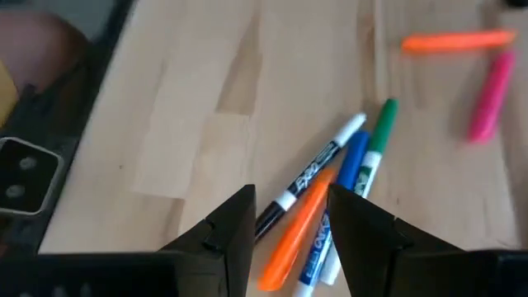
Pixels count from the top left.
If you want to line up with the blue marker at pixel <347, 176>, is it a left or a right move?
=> right
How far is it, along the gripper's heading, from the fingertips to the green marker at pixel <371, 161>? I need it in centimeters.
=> ~7.1cm
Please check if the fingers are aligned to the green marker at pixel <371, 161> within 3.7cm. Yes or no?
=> no
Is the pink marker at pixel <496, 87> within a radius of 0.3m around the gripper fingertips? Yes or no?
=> yes
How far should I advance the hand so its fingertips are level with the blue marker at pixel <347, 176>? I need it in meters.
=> ~0.065m
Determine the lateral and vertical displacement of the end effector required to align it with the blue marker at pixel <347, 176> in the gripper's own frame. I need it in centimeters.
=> right: 4.2cm; down: 2.4cm
